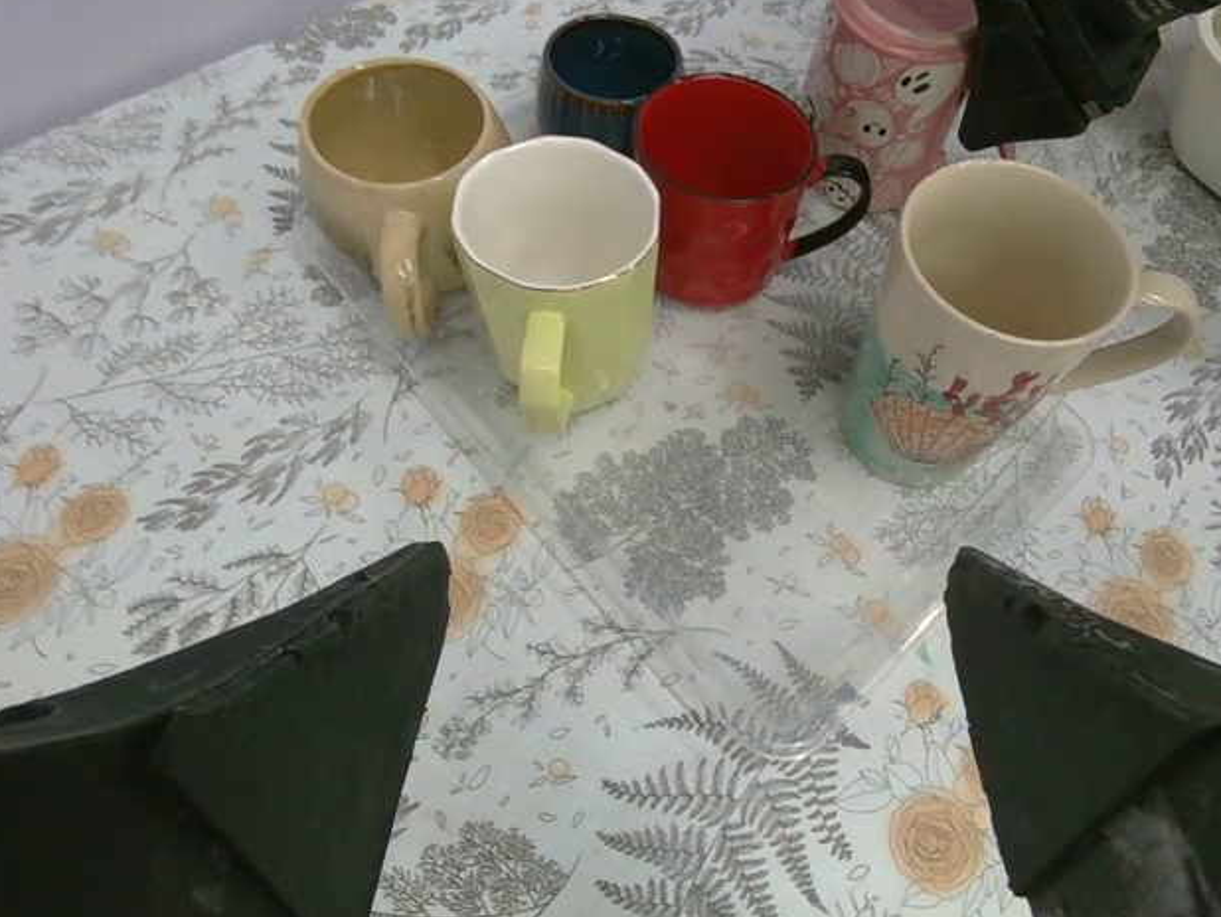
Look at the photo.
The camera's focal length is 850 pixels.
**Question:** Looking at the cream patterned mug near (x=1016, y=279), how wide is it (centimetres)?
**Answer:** about 12.2 centimetres

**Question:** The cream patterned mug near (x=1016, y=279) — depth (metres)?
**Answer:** about 0.365 metres

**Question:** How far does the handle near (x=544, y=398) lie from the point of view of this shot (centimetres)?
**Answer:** about 32.2 centimetres

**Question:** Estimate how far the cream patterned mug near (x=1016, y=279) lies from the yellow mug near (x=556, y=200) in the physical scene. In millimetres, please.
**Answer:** about 201 millimetres

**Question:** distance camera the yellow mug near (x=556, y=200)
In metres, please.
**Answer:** about 0.366 metres

